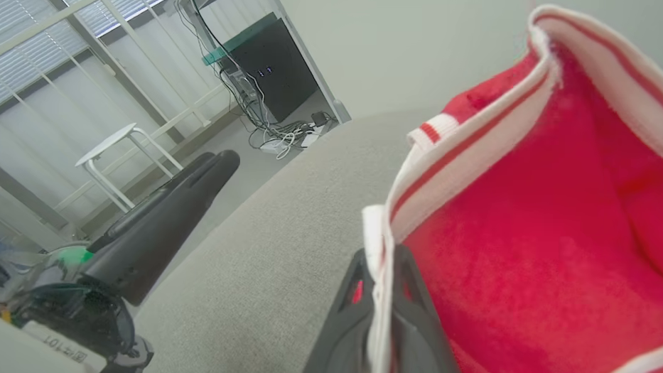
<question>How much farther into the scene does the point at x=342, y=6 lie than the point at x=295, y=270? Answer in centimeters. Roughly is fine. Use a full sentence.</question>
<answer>Behind the point at x=295, y=270, at a greater camera distance, sits the point at x=342, y=6, by 60 cm.</answer>
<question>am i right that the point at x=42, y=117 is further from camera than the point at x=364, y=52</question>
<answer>Yes</answer>
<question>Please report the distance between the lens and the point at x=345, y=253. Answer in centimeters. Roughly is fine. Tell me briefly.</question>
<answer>The point at x=345, y=253 is at a depth of 30 cm.</answer>
